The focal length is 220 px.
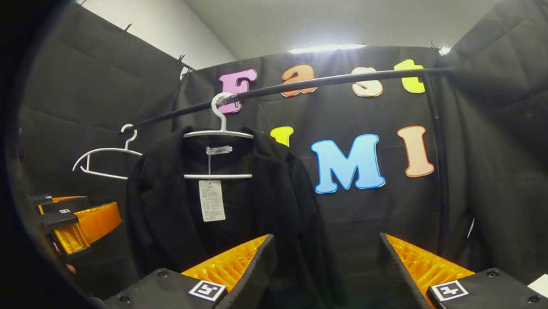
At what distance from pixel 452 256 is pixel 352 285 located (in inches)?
21.78

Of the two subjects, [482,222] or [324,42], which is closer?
[482,222]

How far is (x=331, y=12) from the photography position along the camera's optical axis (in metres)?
1.841

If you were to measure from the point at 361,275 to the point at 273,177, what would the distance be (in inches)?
32.21

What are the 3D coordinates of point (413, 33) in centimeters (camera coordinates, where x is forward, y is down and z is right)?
(183.3, -184.3, 168.4)

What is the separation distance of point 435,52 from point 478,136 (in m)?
0.732

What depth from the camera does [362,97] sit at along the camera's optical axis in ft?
3.178

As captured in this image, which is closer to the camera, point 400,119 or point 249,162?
point 249,162

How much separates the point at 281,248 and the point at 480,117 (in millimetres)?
1003

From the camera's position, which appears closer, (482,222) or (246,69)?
(482,222)

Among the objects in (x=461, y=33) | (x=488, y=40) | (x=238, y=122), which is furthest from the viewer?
(x=461, y=33)

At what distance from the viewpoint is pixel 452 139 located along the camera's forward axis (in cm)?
73.2

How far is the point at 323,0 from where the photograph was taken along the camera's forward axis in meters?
1.669

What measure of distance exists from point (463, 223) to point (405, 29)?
2626 mm

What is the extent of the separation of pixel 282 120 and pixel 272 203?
751mm

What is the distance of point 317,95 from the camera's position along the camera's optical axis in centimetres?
105.4

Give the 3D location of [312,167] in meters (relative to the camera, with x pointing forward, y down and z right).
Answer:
(0.968, 0.072, 0.178)

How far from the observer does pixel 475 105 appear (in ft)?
1.996

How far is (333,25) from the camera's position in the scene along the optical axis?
81.04 inches

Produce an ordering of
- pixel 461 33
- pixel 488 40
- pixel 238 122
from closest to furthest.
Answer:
1. pixel 488 40
2. pixel 238 122
3. pixel 461 33

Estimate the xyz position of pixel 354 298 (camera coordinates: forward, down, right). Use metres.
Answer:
(0.761, 0.831, 0.332)

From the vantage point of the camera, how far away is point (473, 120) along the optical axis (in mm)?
625

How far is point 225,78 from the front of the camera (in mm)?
1241
